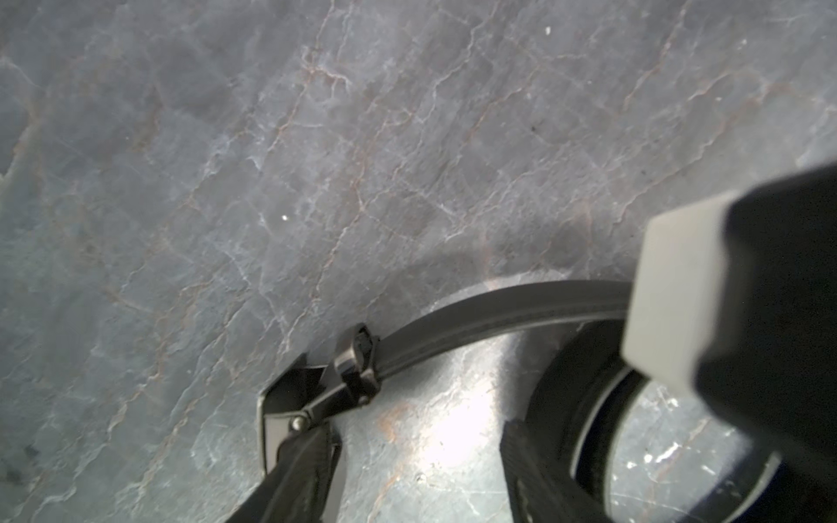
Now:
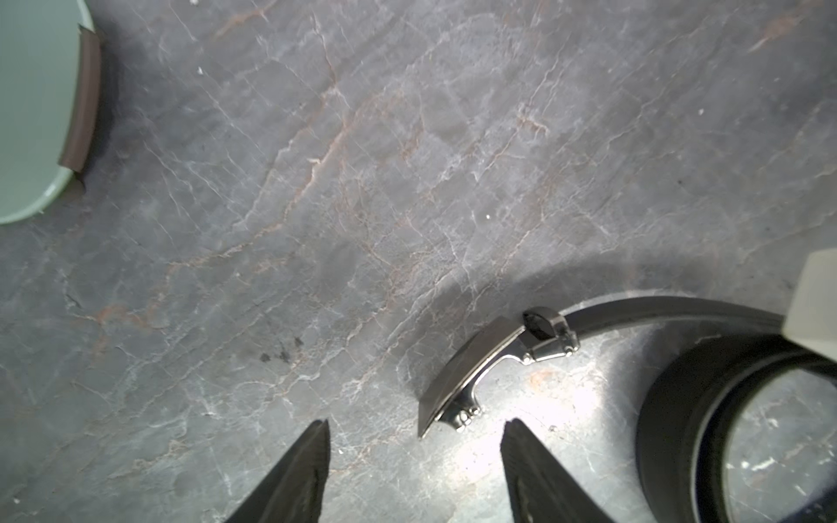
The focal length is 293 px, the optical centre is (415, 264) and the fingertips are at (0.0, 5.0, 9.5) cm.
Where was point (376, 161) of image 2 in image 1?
[98, 163]
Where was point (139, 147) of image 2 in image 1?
out of view
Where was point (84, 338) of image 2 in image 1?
out of view
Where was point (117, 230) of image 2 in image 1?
out of view
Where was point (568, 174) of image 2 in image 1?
[387, 139]
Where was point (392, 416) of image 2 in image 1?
[200, 517]
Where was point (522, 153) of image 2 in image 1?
[317, 119]
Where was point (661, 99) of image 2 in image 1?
[496, 18]
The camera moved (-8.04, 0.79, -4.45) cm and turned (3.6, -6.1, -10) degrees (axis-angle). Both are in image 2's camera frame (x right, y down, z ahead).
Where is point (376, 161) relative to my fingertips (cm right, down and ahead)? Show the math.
In image 1: (98, 163)
Lens distortion: small
Corrected for the turn = (98, 163) rotated by (-3.6, 6.1, 10) degrees = (182, 147)
Shift in x = 182 - 376 = -194 px
Pixels from centre = 182 - 415 = -233 px
Depth = (focal length * move right - pixels from centre * move ahead) / shift = (293 * (-8.04) - (-233) * (-4.45)) / (-194) = (-2355.72 - 1036.85) / (-194) = -3392.57 / (-194) = 17.5 cm
Right of the camera ~ -2.3 cm
Down from the camera ~ -5.8 cm
From the fingertips = (right, down, depth) - fingertips = (-2.3, -5.8, 17.5) - (0.0, 5.0, 9.5) = (-2.3, -10.8, 8.0) cm
Between the fingers? no
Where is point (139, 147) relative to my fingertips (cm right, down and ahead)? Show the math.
In image 1: out of view, so can't triangulate
Depth ~ 17.6 cm
Right of the camera ~ -16.7 cm
Down from the camera ~ -6.6 cm
From the fingertips = (right, down, depth) - fingertips = (-16.7, -6.6, 17.6) - (0.0, 5.0, 9.5) = (-16.7, -11.6, 8.1) cm
Between the fingers? no
